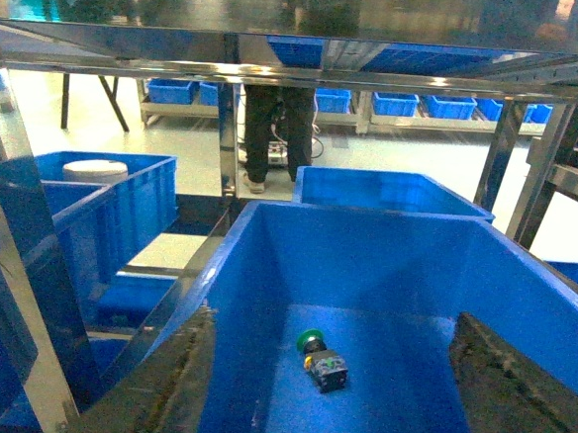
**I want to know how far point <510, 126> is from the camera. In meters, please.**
0.936m or so.

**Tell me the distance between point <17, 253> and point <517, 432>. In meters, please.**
It comes to 0.280m.

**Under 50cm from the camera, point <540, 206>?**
no

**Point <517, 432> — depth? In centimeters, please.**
6.9cm, roughly.

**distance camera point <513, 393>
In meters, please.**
It's 0.071m away.

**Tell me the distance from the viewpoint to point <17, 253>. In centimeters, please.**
I'd estimate 25.0cm.

